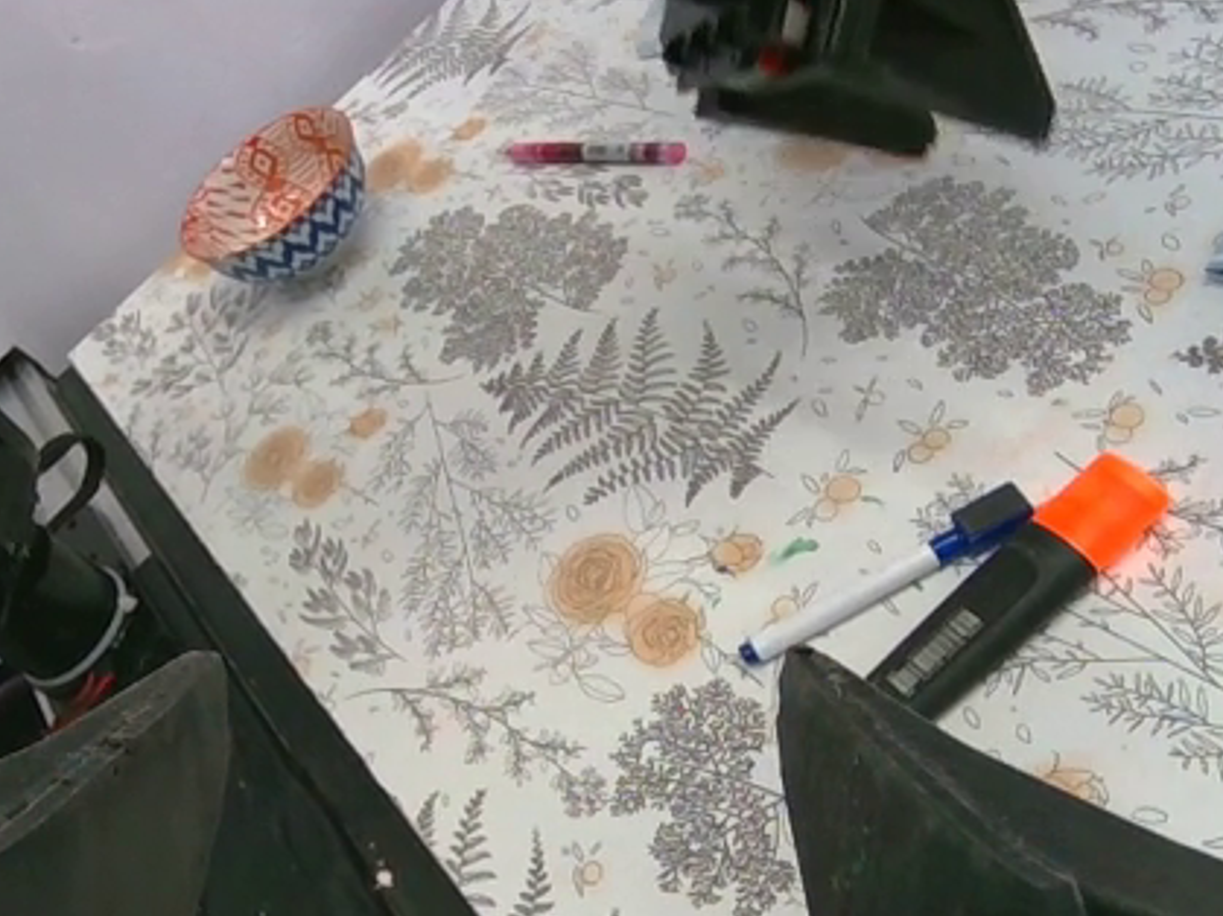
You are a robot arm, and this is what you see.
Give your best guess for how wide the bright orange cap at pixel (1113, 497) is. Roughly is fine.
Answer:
32 mm
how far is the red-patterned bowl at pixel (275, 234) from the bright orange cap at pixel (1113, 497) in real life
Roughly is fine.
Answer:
424 mm
